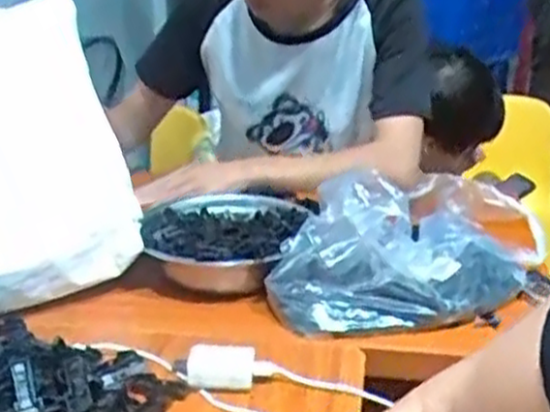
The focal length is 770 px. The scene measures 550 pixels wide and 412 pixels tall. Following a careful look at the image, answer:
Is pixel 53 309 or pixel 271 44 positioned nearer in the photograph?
pixel 53 309

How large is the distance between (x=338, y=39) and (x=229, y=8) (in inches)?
7.82

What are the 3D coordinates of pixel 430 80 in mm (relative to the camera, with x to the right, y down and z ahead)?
(237, -192, 1174)

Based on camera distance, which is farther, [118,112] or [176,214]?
[118,112]

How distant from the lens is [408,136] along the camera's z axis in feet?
3.545

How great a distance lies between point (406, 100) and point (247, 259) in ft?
1.603

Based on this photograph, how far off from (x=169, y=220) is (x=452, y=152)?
53.7 centimetres

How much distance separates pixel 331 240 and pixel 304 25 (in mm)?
431

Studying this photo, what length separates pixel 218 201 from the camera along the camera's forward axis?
3.205 feet

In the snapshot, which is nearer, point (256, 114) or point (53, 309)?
point (53, 309)

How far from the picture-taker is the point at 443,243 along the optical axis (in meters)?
0.824

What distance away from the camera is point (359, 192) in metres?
0.744

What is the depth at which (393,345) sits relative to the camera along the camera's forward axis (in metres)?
0.728

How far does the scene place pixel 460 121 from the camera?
1.229 meters

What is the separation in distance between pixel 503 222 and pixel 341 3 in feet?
1.292

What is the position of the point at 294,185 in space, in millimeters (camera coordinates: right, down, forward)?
(29, -30, 1121)

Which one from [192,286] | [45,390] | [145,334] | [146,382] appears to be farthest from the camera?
[192,286]

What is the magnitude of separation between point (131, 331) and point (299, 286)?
0.168 m

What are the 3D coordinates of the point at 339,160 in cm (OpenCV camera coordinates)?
(9.6, -6.9, 115.3)

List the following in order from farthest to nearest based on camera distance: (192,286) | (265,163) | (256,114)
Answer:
(256,114) > (265,163) > (192,286)

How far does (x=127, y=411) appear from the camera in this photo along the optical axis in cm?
60.8

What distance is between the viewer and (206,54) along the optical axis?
1276mm

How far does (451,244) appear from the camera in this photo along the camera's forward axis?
0.825 meters
